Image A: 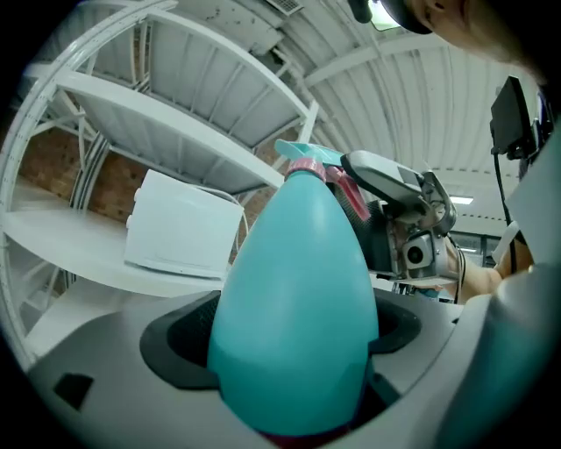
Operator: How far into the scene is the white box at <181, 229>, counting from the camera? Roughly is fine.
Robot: 300 millimeters
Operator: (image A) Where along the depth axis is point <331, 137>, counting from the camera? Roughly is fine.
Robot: 1351 millimeters
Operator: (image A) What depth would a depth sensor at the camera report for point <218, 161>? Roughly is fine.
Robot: 459 millimeters
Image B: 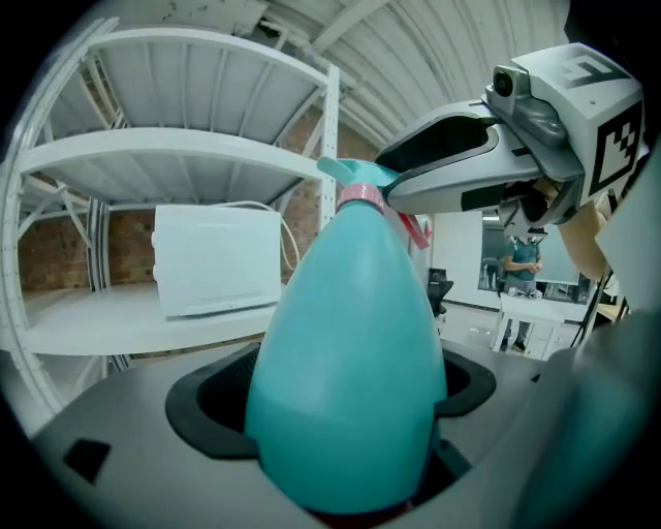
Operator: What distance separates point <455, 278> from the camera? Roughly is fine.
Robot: 2952 millimeters
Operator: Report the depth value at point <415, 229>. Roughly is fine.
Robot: 118 millimeters
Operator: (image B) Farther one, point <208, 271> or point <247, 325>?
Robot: point <247, 325>
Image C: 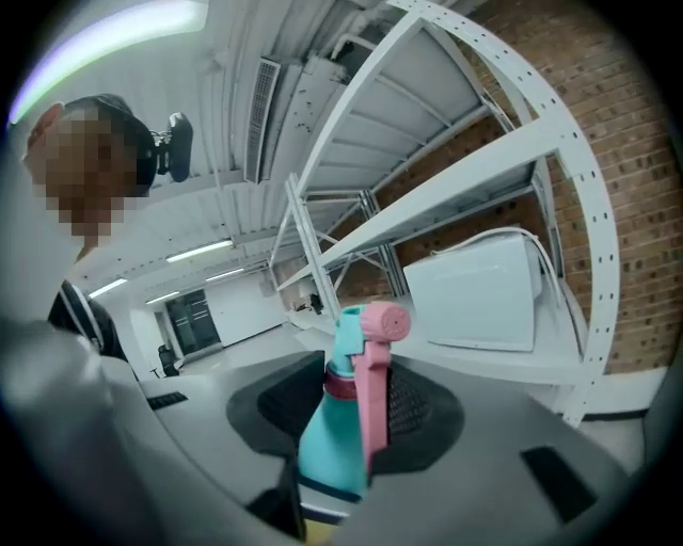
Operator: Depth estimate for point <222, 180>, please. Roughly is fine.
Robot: 1422 millimeters
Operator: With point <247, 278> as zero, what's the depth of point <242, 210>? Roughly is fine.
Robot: -3393 millimeters
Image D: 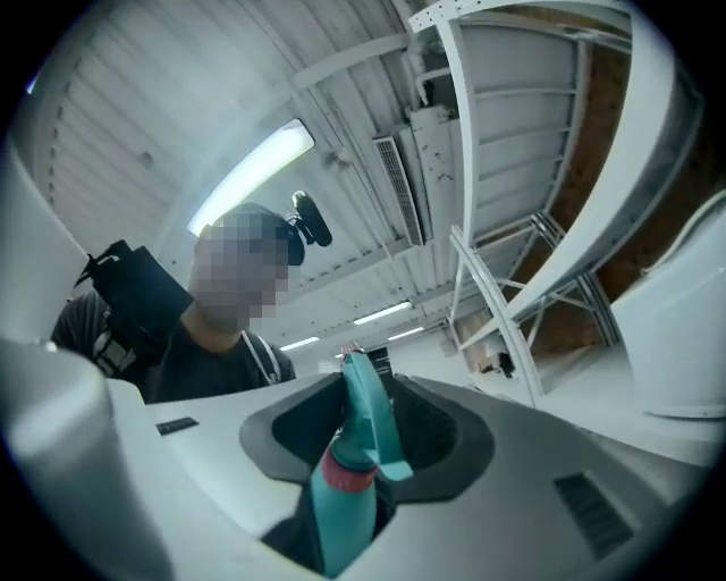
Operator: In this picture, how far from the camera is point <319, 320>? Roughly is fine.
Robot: 3919 millimeters
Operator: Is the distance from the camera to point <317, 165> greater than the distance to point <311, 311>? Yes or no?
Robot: no
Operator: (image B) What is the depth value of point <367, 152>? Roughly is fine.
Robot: 1573 millimeters
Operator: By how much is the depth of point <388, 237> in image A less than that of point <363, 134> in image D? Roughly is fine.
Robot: 939 millimeters
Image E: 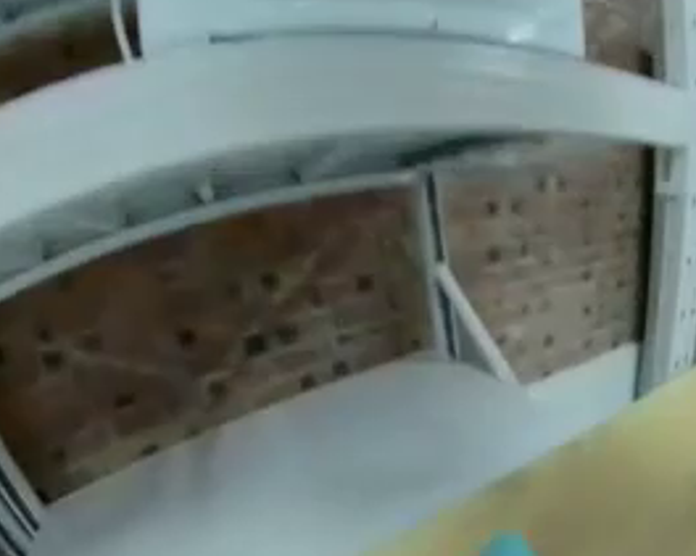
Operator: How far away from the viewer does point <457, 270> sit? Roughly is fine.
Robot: 1005 millimeters
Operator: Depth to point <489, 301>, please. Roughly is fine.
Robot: 1045 millimeters
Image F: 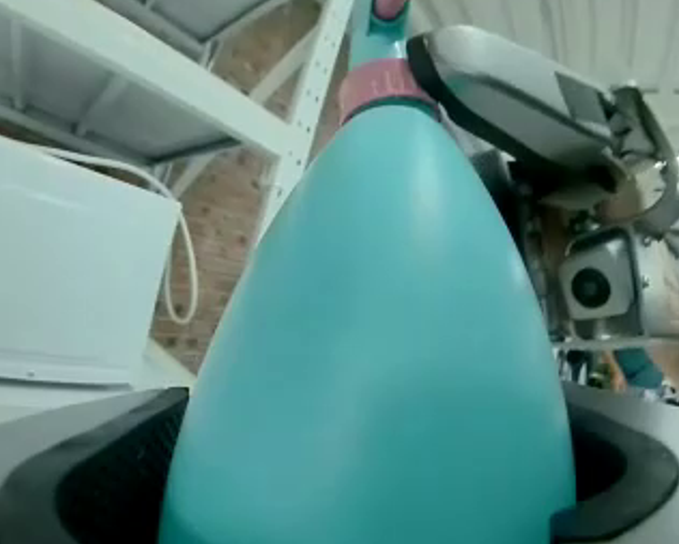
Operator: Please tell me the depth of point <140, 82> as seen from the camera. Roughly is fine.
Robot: 297 millimeters
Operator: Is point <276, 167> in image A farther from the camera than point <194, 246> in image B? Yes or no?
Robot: yes
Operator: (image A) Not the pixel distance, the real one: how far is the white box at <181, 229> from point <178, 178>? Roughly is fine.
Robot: 653 millimeters
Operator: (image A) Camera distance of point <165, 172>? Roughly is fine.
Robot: 636 millimeters
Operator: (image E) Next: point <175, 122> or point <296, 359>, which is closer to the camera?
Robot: point <175, 122>
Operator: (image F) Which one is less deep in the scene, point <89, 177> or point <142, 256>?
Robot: point <89, 177>
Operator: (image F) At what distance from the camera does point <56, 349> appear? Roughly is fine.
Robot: 299 millimeters
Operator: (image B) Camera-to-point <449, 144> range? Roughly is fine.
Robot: 90 millimeters
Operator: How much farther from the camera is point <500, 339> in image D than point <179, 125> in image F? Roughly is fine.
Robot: 828 millimeters
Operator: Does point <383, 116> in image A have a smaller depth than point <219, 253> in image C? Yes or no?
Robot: yes
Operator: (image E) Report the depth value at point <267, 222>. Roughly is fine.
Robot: 853 millimeters
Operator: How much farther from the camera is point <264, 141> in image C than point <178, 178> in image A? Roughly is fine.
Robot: 393 millimeters
